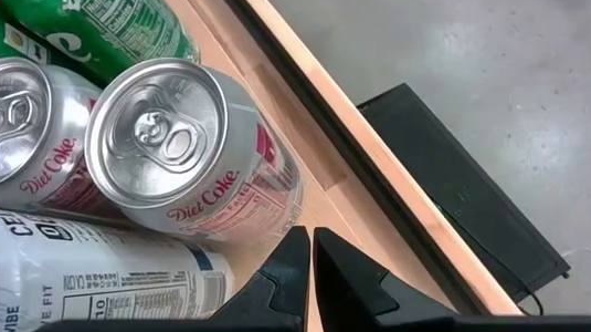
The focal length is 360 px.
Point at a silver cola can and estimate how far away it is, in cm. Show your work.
Pixel: (192, 165)
Edge pixels: (178, 234), (218, 72)
Size in pixels = sqrt((218 - 178)^2 + (234 - 72)^2) = 167 px
True size: about 5.9 cm
Depth = focal length * true size / size in pixels = 360 * 5.9 / 167 = 12.7 cm
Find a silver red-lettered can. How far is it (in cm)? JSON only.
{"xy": [18, 110], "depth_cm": 13.9}
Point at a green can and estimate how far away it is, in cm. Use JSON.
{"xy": [112, 27], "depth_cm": 18.1}
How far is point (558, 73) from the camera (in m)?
1.160
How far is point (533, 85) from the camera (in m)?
1.171
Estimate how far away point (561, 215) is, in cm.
106.5
